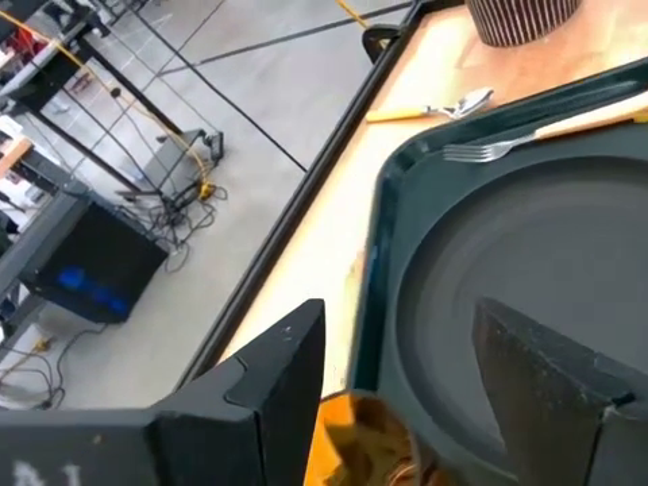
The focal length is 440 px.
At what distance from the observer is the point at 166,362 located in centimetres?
223.3

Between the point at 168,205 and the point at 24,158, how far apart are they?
2.821ft

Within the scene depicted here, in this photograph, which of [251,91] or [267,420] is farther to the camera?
[251,91]

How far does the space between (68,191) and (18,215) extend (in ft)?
2.286

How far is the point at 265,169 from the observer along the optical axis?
9.265 feet

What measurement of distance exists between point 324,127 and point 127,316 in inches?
65.47

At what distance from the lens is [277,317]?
498 mm

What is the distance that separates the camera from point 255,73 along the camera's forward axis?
386.4 centimetres

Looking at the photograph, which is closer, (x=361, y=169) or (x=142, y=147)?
(x=361, y=169)

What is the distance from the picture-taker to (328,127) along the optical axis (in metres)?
2.680

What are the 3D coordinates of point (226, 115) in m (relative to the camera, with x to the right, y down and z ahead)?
(-0.800, -1.055, 3.696)

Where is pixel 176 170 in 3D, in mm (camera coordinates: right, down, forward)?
(-1135, -558, 3484)

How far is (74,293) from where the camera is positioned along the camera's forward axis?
254.8 centimetres

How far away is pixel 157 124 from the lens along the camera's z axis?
388.0 cm

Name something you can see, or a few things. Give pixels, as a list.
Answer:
- cup (521, 18)

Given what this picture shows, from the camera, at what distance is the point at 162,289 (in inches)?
105.62

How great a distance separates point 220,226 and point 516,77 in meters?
2.368
